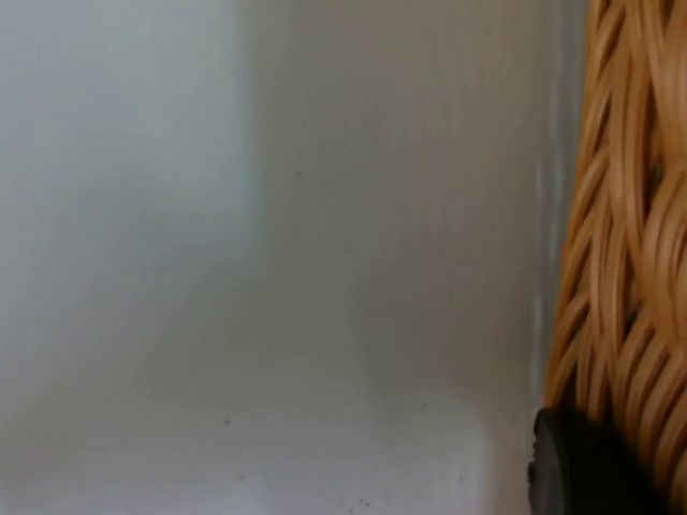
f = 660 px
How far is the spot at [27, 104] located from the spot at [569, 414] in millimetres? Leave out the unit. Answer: 95
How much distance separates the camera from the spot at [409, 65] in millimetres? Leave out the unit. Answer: 105
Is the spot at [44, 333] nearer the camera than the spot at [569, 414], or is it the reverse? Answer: spot at [44, 333]
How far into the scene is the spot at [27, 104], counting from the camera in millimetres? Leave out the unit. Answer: 81
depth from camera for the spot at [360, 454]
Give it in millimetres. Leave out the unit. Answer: 117
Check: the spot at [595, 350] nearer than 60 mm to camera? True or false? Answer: false
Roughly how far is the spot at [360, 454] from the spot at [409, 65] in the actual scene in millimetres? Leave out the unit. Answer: 67
